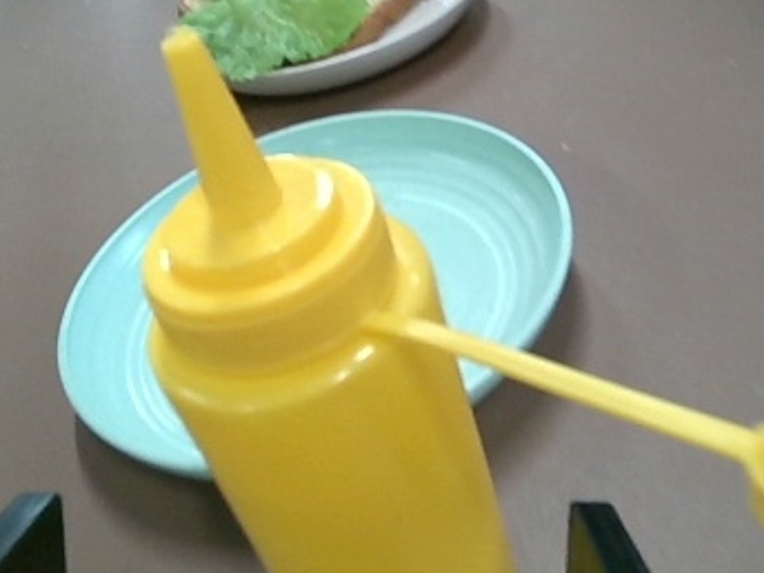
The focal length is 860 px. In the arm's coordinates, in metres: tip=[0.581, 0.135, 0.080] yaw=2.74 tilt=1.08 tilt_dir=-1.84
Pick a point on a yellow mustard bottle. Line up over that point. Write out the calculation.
Yellow mustard bottle: at (334, 429)
Going straight down, the gripper lands at: (324, 519)
Offset right in the image ≈ 0.015 m
Offset up in the image ≈ -0.018 m (as if seen from straight overhead; perspective puts the point's pixel above the landing spot)
Image right, in the arm's axes = (cos(yaw), sin(yaw)) = (cos(2.74), sin(2.74)) = (-0.920, 0.391)
Image up, in the arm's axes = (-sin(yaw), cos(yaw)) = (-0.391, -0.920)
Move = offset right × image right + offset up × image up = 0.015 × (-0.920, 0.391) + (-0.018) × (-0.391, -0.920) = (-0.007, 0.022) m
Target = tip + move = (0.581, 0.135) + (-0.007, 0.022) = (0.574, 0.157) m
Length of the move = √((-0.007)² + 0.022²) = 0.023 m
Lined up before moving (within 0.02 m)? 0.023 ≥ 0.02, so no
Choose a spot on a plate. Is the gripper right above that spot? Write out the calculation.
Plate: at (487, 203)
Going straight down, the gripper lands at: (324, 519)
Offset right in the image ≈ 0.039 m
Offset up in the image ≈ 0.188 m
Image right, in the arm's axes = (cos(yaw), sin(yaw)) = (cos(2.74), sin(2.74)) = (-0.920, 0.391)
Image up, in the arm's axes = (-sin(yaw), cos(yaw)) = (-0.391, -0.920)
Move = offset right × image right + offset up × image up = 0.039 × (-0.920, 0.391) + 0.188 × (-0.391, -0.920) = (-0.109, -0.158) m
Target = tip + move = (0.581, 0.135) + (-0.109, -0.158) = (0.472, -0.023) m
Length of the move = √((-0.109)² + (-0.158)²) = 0.192 m
Lined up (within 0.02 m)? 0.192 ≥ 0.02, so no
